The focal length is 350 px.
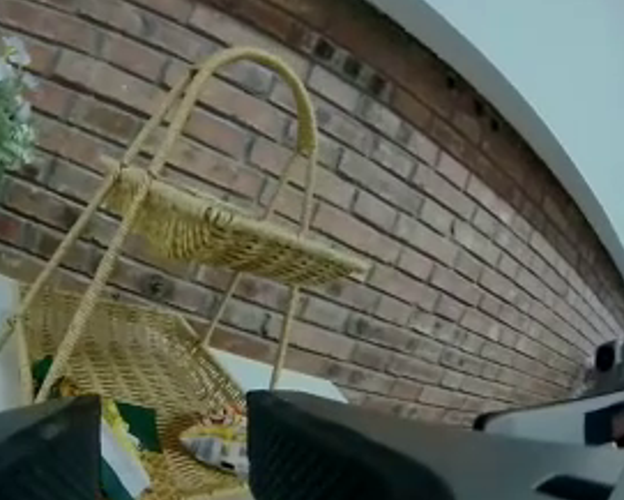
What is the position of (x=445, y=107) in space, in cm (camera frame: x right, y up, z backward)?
(31.8, 31.3, -80.1)

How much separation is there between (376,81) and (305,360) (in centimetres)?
59.5

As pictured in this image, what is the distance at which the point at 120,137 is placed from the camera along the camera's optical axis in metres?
0.485

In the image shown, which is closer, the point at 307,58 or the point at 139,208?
the point at 139,208

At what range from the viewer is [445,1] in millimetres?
569

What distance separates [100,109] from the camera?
457mm

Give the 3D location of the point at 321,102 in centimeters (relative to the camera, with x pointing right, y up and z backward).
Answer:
(2.9, 27.4, -64.8)

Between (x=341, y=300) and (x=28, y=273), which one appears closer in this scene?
(x=28, y=273)

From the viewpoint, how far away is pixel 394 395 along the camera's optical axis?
0.947 meters

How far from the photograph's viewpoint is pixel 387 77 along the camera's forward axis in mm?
708

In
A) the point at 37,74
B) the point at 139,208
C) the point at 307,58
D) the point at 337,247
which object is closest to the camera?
the point at 139,208

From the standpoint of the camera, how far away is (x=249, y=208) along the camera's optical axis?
627 millimetres

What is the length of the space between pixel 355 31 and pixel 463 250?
0.579m

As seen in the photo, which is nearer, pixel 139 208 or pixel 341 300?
pixel 139 208

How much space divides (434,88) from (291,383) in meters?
0.676

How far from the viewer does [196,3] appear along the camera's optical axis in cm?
49.5

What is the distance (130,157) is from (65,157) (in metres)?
0.351

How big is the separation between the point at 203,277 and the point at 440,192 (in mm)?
573

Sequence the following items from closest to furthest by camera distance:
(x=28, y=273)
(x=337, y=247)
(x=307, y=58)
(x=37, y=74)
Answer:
(x=37, y=74) → (x=28, y=273) → (x=307, y=58) → (x=337, y=247)

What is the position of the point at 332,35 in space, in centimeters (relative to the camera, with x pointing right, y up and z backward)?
(6.3, 40.3, -62.9)

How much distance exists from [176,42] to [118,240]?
1.572ft

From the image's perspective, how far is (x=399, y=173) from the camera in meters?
0.773

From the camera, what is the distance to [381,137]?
72.9cm
